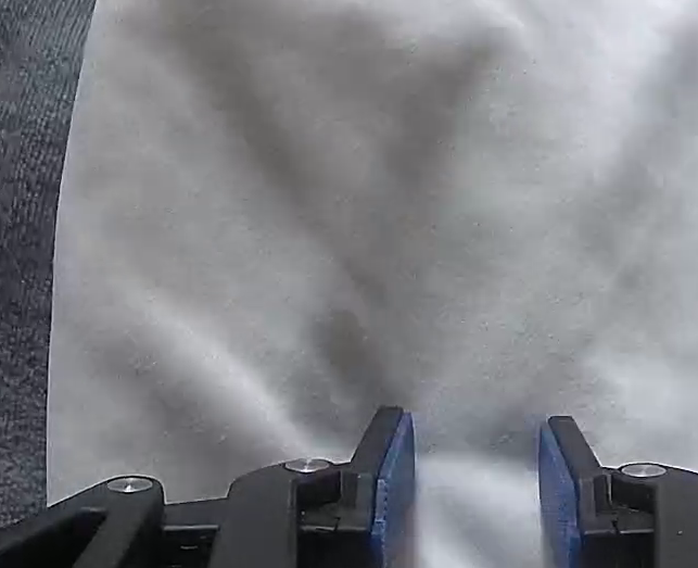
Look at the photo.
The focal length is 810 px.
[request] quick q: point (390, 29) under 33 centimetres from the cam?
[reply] yes
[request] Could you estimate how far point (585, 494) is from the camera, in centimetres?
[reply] 10.5
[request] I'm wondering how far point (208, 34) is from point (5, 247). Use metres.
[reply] 0.066
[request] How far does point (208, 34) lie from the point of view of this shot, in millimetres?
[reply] 179
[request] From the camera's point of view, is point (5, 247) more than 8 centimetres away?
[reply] yes
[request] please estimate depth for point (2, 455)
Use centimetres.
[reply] 14.5
